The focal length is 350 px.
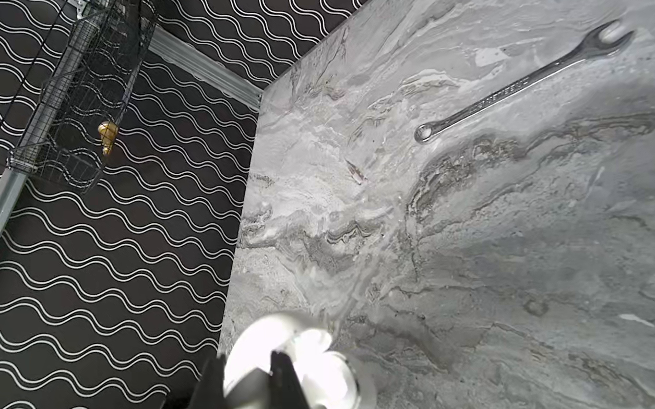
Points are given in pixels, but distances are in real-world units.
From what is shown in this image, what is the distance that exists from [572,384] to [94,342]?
22.73 inches

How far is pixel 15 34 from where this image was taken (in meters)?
0.493

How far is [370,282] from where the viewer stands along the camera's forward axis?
417 millimetres

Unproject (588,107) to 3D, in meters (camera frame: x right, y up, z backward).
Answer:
(0.198, 0.074, -0.324)

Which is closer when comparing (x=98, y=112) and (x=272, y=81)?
(x=98, y=112)

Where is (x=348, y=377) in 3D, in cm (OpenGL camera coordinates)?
(0.5, -5.4, -12.7)

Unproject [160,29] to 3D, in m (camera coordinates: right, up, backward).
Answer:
(-0.362, 0.357, -0.679)

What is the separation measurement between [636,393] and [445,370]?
11.4 cm

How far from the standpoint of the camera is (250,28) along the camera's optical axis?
27.11 inches

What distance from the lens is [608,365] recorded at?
0.273m

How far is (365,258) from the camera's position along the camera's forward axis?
431mm

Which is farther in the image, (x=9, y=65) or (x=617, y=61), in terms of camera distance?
(x=9, y=65)

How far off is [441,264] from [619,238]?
12.2 cm

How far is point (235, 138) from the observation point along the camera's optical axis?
0.799 m

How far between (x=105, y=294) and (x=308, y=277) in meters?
0.344

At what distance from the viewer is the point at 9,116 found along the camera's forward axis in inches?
18.32

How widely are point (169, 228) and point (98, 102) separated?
0.869 feet

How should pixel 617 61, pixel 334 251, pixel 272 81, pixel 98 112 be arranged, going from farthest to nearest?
1. pixel 272 81
2. pixel 98 112
3. pixel 334 251
4. pixel 617 61

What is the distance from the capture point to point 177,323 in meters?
0.612

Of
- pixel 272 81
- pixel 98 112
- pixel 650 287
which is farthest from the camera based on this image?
pixel 272 81

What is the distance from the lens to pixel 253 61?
0.768 meters

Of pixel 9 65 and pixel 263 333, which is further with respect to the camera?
pixel 9 65

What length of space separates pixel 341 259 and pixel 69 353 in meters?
0.433
